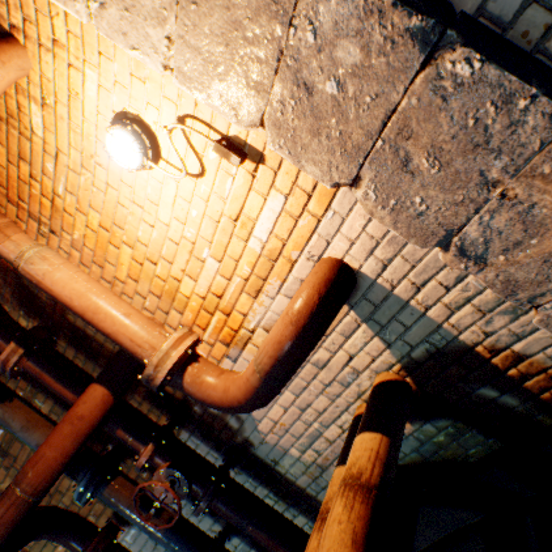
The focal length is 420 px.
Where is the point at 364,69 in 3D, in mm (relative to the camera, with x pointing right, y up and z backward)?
(249, 580, -1097)

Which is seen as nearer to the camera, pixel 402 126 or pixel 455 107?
pixel 455 107

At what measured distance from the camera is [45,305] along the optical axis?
138 inches

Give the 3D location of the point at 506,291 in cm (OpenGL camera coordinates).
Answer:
(80, -5, -136)

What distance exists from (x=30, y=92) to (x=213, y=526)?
3464 mm

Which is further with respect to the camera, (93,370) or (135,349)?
(93,370)

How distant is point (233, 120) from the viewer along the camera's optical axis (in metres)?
1.52

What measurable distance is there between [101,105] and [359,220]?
4.70 feet

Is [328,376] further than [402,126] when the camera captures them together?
Yes

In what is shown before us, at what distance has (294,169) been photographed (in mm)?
1768

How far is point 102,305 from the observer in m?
2.55

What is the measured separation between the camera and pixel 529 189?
3.50 ft

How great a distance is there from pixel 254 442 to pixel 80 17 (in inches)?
110

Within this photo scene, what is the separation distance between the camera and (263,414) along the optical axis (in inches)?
120

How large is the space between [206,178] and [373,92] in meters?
1.15

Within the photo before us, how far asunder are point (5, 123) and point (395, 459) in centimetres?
286

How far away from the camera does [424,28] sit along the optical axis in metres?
0.95

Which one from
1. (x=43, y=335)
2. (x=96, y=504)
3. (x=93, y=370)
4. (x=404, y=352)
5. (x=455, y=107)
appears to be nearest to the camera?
(x=455, y=107)

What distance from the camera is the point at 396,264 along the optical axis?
5.98ft

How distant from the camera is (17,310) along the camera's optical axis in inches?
144

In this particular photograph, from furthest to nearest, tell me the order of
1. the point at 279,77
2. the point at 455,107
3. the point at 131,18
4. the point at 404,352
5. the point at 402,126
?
the point at 404,352 → the point at 131,18 → the point at 279,77 → the point at 402,126 → the point at 455,107

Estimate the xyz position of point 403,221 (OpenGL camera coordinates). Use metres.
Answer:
(0.45, 0.19, -1.40)

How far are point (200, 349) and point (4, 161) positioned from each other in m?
1.75
